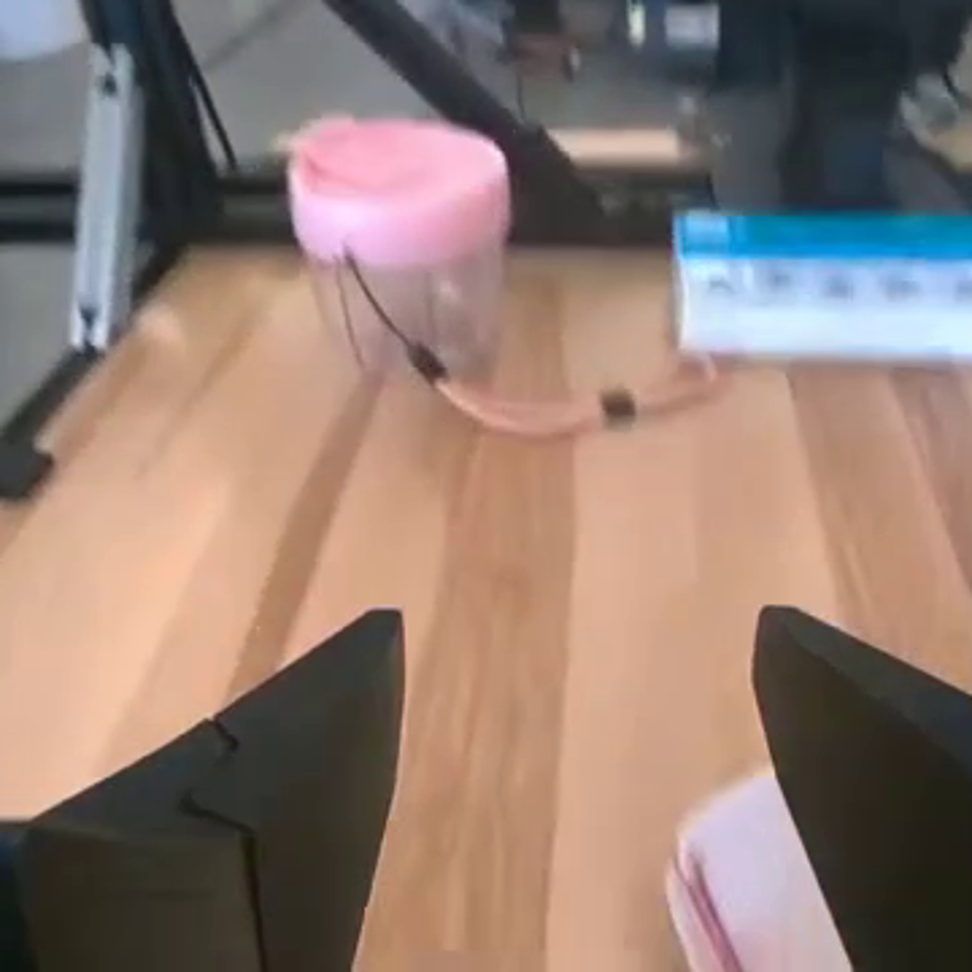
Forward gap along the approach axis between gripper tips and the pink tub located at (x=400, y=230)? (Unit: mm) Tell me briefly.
About 260 mm along the axis.

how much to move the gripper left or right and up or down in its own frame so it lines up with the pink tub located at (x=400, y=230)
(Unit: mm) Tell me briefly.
It's 50 mm left and 30 mm up.

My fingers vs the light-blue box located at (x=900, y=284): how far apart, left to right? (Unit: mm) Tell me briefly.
I'd say 161 mm right.

